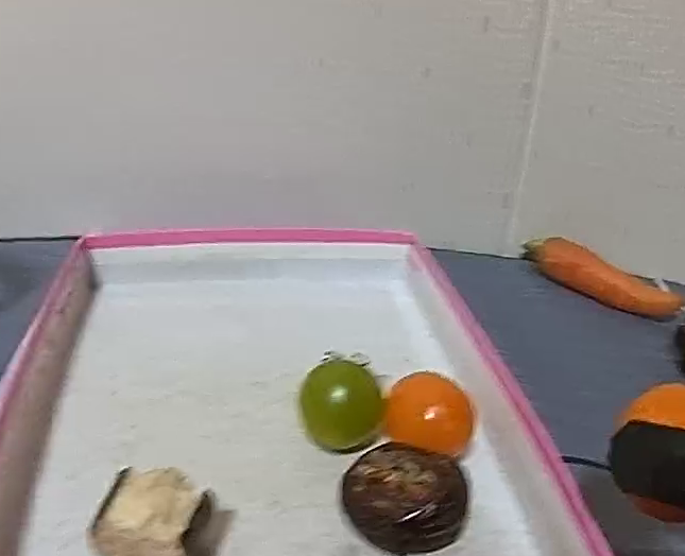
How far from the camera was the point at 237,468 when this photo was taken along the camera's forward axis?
23.0 cm

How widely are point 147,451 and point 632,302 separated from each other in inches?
12.06

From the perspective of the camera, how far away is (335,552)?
0.20m

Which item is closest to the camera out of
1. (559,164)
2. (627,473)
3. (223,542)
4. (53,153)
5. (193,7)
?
(627,473)

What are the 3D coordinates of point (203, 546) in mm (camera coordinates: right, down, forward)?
(-45, 86, 194)

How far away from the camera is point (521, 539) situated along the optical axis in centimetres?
21.0

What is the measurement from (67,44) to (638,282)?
0.38 metres

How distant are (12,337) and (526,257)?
32.9cm

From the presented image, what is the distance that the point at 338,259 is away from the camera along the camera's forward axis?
1.224 feet

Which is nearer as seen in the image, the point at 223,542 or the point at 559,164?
the point at 223,542

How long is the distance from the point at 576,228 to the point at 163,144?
0.915ft

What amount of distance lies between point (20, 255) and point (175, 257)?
118 millimetres

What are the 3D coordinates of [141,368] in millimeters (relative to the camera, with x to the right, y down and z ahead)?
(-90, 39, 283)

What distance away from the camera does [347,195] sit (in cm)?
42.0

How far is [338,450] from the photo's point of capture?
0.24 meters

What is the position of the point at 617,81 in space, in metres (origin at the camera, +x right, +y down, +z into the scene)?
(0.179, -0.139, 0.393)

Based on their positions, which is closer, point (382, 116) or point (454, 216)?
point (382, 116)

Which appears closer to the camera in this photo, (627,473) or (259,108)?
(627,473)

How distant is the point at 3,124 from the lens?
1.237 feet

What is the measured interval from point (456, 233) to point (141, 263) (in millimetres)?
204

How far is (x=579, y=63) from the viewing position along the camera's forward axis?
0.39 metres

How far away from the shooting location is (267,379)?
0.28 metres

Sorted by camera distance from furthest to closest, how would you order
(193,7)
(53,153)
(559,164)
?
(559,164)
(53,153)
(193,7)
